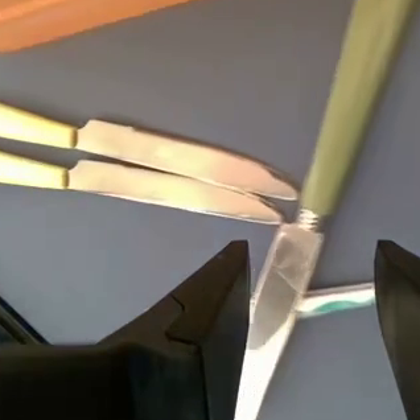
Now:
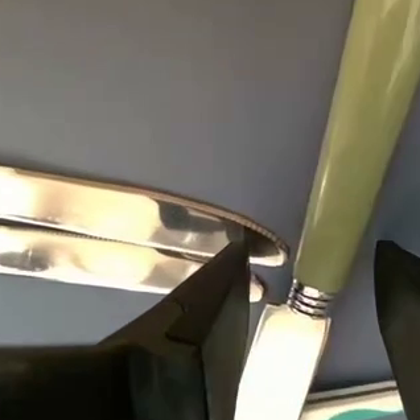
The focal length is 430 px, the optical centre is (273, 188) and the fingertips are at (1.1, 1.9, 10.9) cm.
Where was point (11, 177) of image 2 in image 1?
[131, 133]
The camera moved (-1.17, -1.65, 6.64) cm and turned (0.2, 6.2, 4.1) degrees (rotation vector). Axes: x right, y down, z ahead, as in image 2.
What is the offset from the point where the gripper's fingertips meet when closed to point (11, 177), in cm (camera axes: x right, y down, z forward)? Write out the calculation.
Same point in image 1: (131, 133)
Lens distortion: small
Corrected for the turn = (131, 133) rotated by (-0.2, -6.2, -4.1) degrees = (74, 145)
Shift in x = 74 − 11 = 63 px
Pixels from centre = 74 − 273 = -199 px
Depth = (focal length × move right − pixels from centre × move ahead) ÷ shift = (430 × (-1.17) − (-199) × 6.64) ÷ 63 = (-503.1 − (-1321.36)) ÷ 63 = 818.26 ÷ 63 = 13.0 cm
Right of the camera = (x − centre x) × depth ÷ focal length = (11 − 273) × 13.0 ÷ 430 = -7.9 cm
Down from the camera = (y − centre y) × depth ÷ focal length = (177 − 188) × 13.0 ÷ 430 = -0.3 cm
From the fingertips = (right, down, depth) − fingertips = (-7.9, -0.3, 13.0) − (1.1, 1.9, 10.9) = (-9.0, -2.2, 2.1) cm
Is that point where the fingertips would close? no
